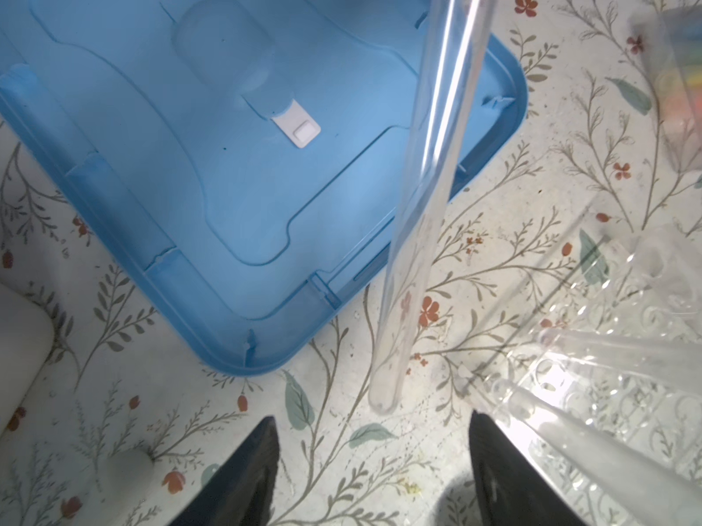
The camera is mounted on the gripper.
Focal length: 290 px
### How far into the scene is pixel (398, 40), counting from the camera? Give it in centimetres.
~19.2cm

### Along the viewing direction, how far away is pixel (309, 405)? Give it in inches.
~6.8in

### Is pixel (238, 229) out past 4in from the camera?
yes

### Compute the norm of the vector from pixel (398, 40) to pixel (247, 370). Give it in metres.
~0.211m

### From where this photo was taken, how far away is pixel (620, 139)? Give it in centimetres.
~18.0cm

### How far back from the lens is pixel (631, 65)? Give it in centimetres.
~18.5cm

